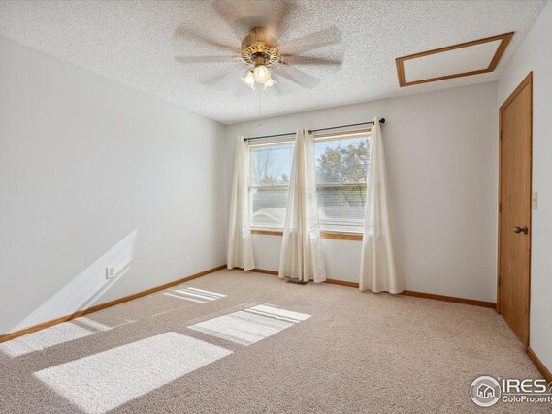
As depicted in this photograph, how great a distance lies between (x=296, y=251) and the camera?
4212mm

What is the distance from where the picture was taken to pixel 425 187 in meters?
3.46

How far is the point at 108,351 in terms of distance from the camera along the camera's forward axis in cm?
224

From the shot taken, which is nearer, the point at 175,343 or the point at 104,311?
the point at 175,343

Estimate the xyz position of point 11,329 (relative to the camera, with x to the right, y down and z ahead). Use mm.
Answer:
(-2267, 1047, 2427)

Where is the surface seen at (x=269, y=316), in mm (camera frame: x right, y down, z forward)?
(-69, 1143, 2930)

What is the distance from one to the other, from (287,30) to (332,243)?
2.77 m

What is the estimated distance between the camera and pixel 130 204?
3411 mm

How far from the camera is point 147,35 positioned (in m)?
2.25

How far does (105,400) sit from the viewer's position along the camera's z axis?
5.54ft

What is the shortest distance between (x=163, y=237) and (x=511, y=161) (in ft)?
13.2

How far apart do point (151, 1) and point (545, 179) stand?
289 centimetres

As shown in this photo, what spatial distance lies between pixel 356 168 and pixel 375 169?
1.14 ft

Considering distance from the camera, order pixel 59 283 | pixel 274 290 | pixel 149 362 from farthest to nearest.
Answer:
pixel 274 290, pixel 59 283, pixel 149 362

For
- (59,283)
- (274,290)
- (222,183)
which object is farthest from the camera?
(222,183)

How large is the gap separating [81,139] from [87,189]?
517 mm

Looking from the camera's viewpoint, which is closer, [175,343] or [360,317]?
[175,343]

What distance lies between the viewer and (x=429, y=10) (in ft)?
6.38

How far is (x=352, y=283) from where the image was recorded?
3.90 metres

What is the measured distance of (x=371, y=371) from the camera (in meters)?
1.96

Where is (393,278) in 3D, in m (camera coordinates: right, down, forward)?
(1.46, 0.89, 3.48)

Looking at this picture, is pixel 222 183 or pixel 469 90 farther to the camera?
pixel 222 183

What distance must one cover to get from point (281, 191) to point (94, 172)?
8.34 ft
